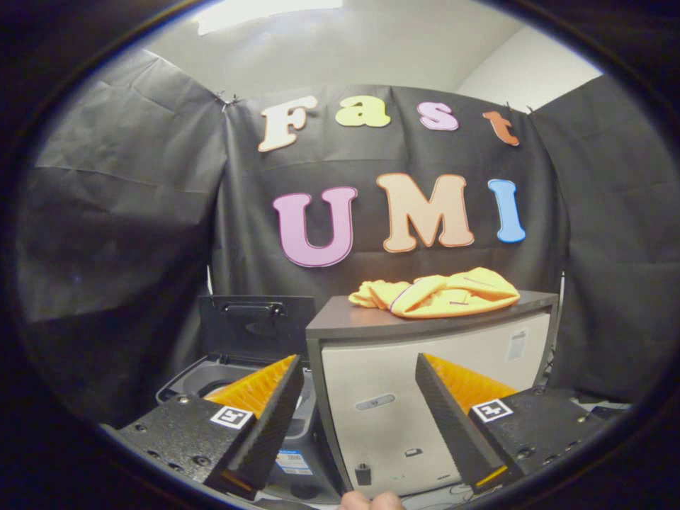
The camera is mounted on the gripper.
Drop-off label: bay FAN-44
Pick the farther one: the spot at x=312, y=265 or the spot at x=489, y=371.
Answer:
The spot at x=312, y=265.
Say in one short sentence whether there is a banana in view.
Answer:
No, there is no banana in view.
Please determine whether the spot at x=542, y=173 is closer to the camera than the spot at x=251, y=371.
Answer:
No.
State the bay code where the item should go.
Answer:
Bay FAN-44
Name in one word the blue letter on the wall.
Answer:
I
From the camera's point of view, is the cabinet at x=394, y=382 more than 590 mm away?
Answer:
No.
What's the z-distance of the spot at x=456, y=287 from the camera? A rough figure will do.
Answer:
319 mm.
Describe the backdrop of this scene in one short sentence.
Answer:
The area is enclosed by hanging black fabric.
